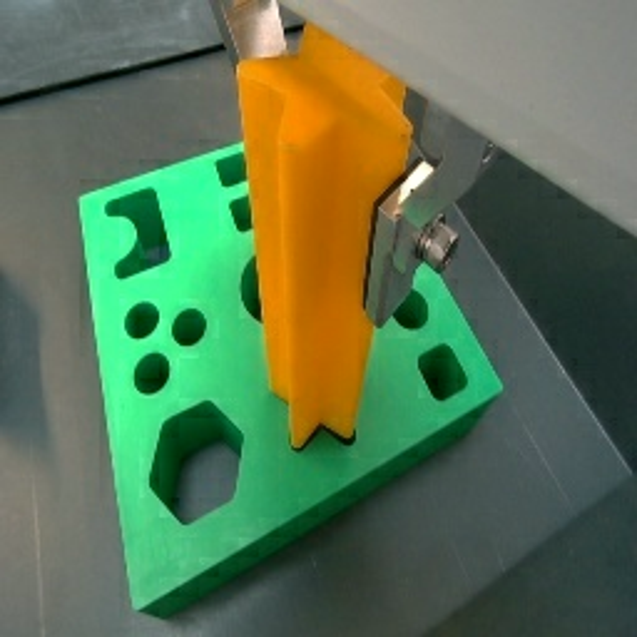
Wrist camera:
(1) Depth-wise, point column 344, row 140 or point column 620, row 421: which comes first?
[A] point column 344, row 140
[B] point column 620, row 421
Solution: [A] point column 344, row 140
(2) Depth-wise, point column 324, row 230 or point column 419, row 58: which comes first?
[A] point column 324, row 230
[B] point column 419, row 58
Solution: [B] point column 419, row 58
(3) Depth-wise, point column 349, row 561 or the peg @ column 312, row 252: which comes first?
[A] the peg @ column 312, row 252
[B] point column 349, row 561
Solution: [A] the peg @ column 312, row 252
